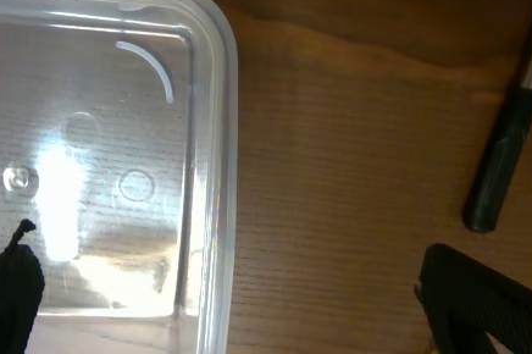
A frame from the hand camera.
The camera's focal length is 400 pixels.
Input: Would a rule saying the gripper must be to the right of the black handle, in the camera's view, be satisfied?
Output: No
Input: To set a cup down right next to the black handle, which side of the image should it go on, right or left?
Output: Right
